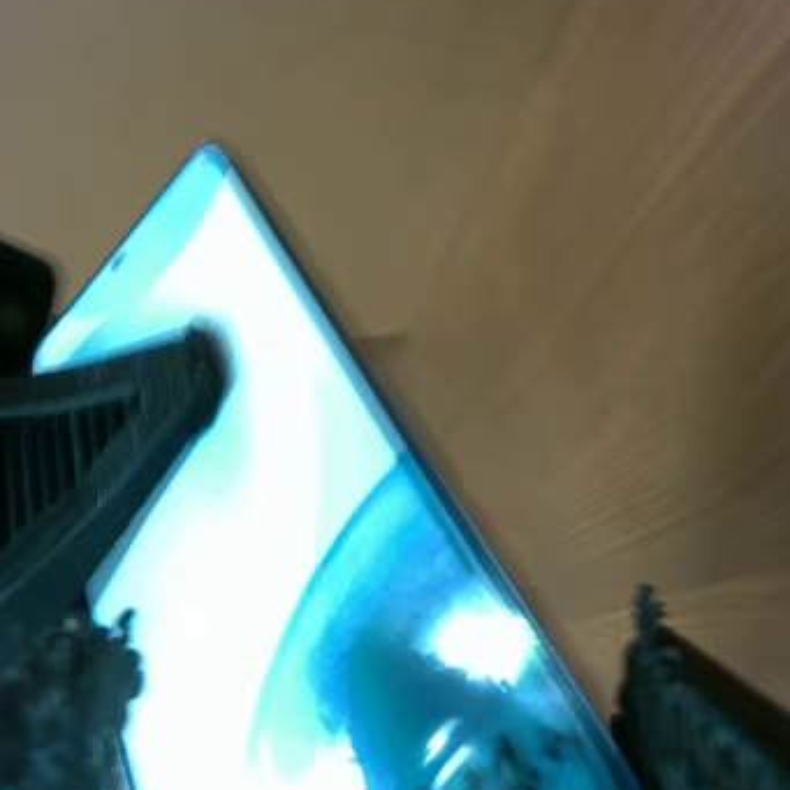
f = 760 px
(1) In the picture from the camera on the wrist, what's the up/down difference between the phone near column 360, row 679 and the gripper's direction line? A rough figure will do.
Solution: 1 centimeter down
